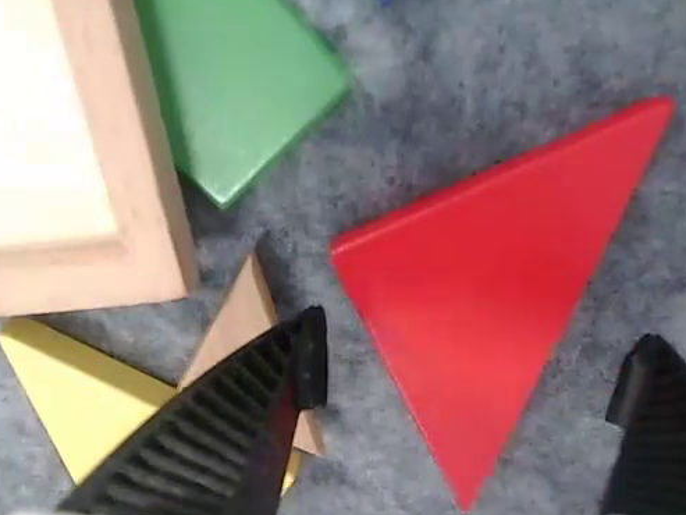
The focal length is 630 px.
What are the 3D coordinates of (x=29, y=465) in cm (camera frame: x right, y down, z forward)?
(-7.7, 5.1, 16.0)

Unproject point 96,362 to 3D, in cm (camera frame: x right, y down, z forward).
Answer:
(-5.3, 2.3, 13.9)

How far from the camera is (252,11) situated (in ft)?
0.34

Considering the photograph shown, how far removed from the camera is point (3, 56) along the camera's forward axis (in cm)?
11.2

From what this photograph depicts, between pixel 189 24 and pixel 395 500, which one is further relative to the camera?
pixel 395 500

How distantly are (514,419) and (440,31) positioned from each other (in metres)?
0.08

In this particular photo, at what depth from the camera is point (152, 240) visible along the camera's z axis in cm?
11.3

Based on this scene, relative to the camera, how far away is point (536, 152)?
0.12 meters

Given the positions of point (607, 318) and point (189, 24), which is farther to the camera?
point (607, 318)

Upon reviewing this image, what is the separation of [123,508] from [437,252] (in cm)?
7.0

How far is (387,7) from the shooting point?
10.8cm

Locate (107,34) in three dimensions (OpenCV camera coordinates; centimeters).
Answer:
(-3.8, -3.6, 10.0)

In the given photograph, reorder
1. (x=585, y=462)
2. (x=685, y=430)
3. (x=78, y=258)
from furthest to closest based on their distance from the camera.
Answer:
(x=585, y=462)
(x=78, y=258)
(x=685, y=430)

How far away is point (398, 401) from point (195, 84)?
0.08m

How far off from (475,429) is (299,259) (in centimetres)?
5.2

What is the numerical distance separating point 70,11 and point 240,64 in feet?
0.09

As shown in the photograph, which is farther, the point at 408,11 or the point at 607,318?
the point at 607,318

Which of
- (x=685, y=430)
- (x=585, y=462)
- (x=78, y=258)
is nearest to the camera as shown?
(x=685, y=430)

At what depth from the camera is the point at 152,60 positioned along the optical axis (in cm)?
10.8

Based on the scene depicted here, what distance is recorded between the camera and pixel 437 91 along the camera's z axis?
11.5cm

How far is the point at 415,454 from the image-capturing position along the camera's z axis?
15.1 centimetres

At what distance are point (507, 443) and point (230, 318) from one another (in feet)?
0.23

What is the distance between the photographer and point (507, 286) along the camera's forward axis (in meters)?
0.12
